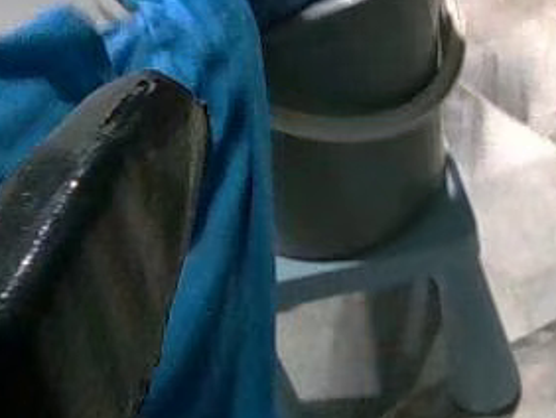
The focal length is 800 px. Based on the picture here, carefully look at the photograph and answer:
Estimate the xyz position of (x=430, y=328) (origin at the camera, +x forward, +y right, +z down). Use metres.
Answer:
(1.081, 0.207, 0.159)

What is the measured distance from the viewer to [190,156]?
99 mm

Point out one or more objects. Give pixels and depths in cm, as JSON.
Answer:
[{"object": "grey laundry bucket", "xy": [355, 115], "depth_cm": 66.1}, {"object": "pale blue plastic chair", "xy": [474, 336], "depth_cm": 91.2}]

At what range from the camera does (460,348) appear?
93.4 cm

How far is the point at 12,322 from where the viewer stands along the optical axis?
64 mm

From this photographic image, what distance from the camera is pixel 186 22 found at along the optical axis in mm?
562

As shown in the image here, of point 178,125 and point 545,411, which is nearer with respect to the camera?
point 178,125

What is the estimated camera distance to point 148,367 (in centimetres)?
8.9

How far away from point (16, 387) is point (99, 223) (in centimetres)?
1.5

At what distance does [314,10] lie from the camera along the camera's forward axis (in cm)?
59.0

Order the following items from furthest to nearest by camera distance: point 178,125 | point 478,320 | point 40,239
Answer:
1. point 478,320
2. point 178,125
3. point 40,239

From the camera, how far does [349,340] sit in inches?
43.47

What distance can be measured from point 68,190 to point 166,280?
0.022 meters

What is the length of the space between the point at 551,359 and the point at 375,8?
0.588m

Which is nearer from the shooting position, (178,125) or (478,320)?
(178,125)

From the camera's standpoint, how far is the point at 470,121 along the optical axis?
1362 mm

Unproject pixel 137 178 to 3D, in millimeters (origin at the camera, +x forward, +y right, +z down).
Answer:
(82, -14, -3)

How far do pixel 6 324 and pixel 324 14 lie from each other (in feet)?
1.803
